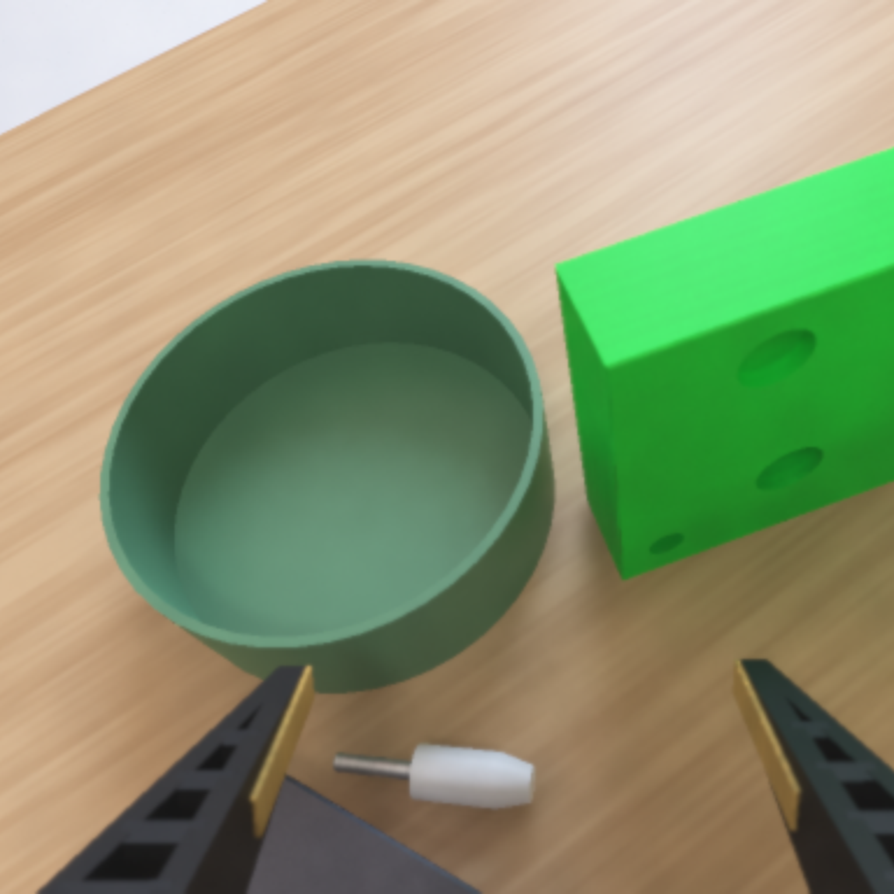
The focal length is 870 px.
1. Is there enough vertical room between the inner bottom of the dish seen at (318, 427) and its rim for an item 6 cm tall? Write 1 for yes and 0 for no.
0
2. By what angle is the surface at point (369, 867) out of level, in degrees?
0
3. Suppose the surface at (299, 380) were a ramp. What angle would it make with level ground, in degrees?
1
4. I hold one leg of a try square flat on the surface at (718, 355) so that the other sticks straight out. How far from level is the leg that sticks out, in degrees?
0
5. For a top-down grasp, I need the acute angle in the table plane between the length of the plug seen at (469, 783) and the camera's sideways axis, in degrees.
10
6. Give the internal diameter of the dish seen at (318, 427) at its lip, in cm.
10
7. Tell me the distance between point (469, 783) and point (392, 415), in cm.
10
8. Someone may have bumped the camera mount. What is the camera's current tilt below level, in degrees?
56
